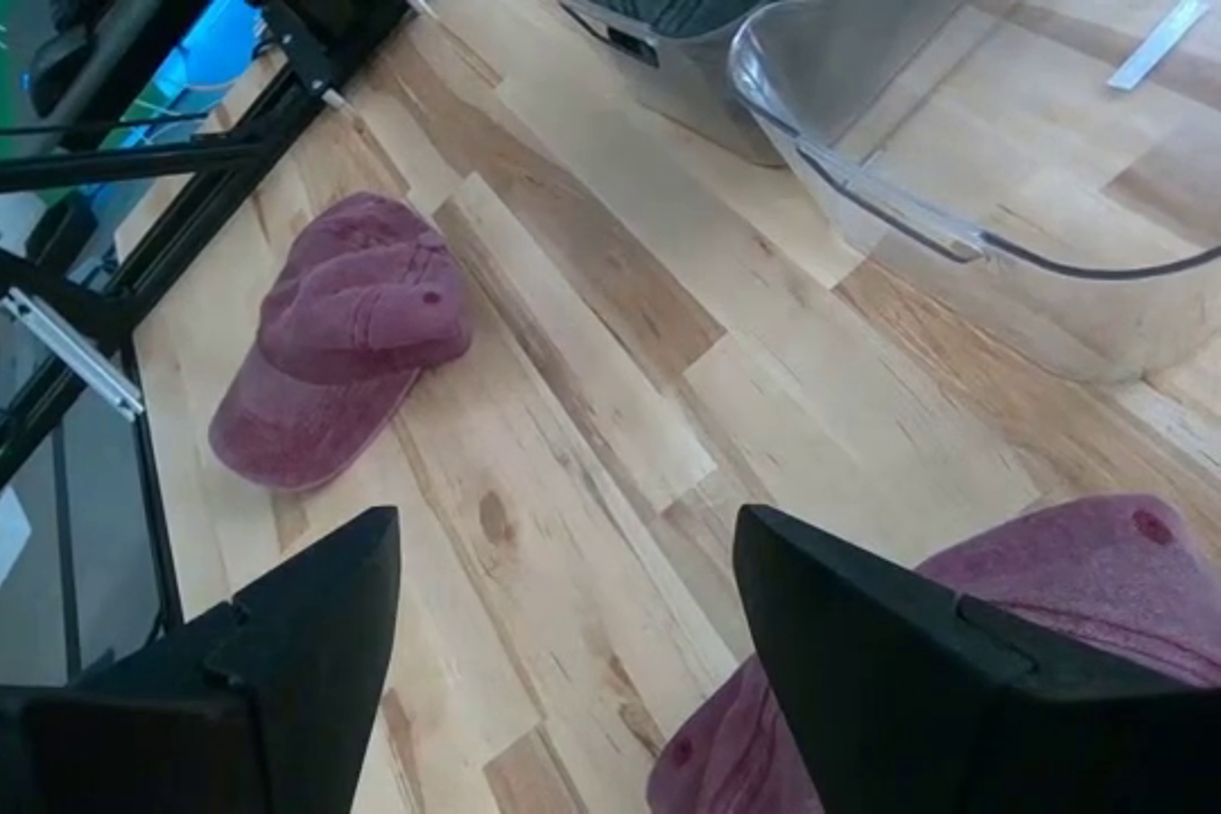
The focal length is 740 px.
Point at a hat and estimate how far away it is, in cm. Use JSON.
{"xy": [365, 306], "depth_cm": 41.8}
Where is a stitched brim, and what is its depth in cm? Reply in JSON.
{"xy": [295, 428], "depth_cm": 45.9}
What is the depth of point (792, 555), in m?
0.088
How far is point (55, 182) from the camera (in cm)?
59.4
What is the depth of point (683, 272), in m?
0.378
